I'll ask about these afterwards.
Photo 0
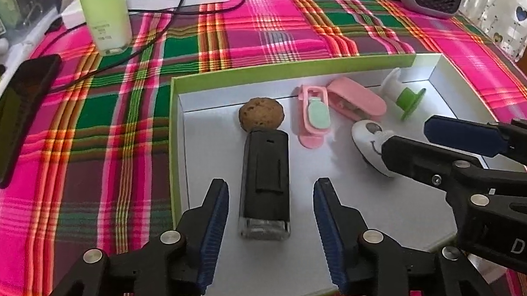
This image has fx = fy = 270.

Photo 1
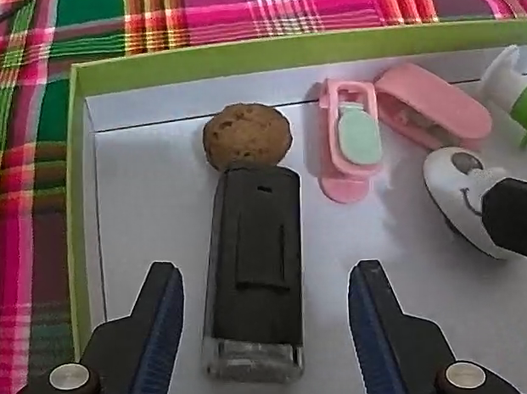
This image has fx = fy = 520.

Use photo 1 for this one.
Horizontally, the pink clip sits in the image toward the right.
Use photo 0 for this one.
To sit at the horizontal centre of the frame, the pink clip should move left.
